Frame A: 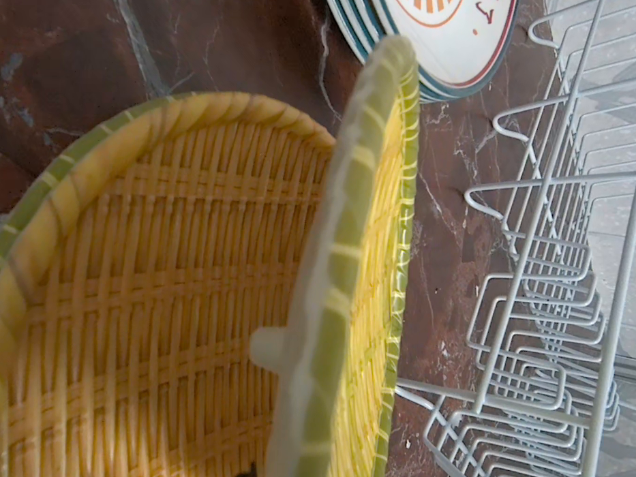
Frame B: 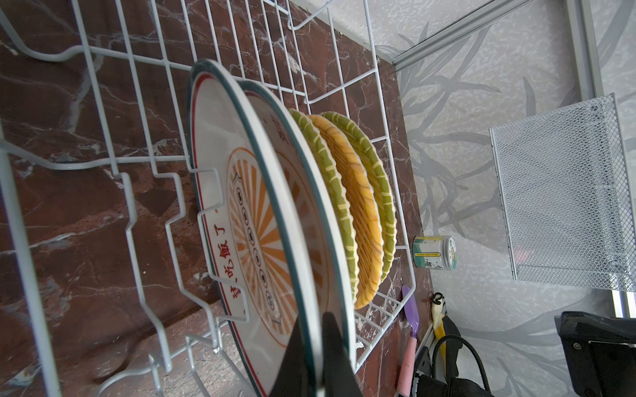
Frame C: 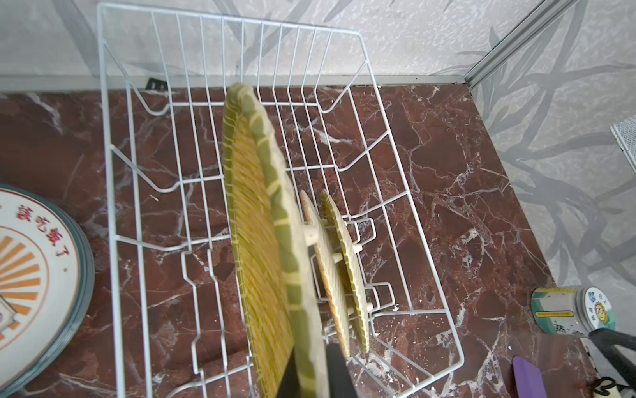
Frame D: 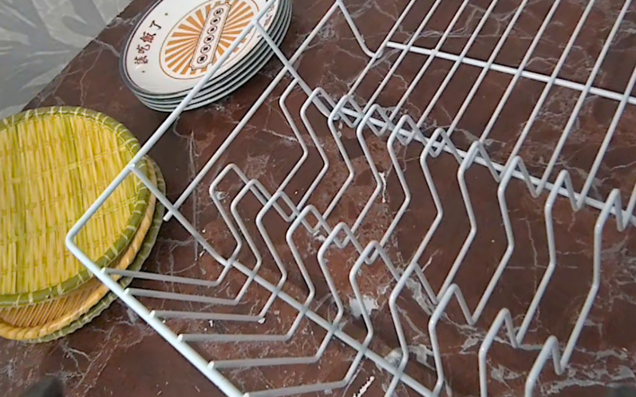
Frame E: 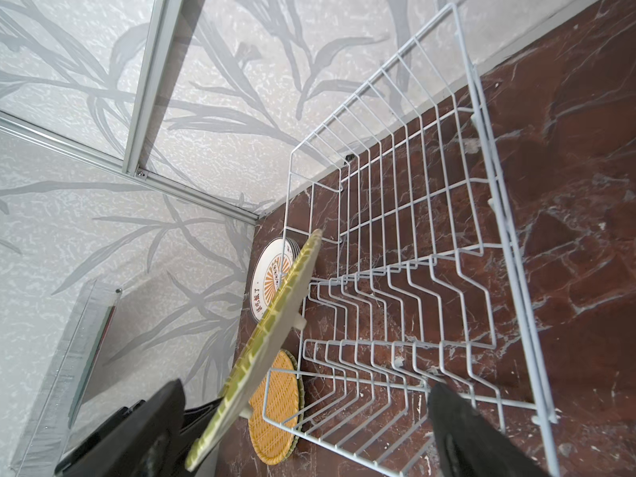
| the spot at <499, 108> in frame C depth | 69 centimetres |
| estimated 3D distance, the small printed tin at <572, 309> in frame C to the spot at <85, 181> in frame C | 77 centimetres |
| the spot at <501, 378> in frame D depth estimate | 34 centimetres |
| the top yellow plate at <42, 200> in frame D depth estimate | 48 centimetres |
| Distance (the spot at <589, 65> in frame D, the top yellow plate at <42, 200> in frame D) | 47 centimetres |
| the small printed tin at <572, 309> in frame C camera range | 45 centimetres |
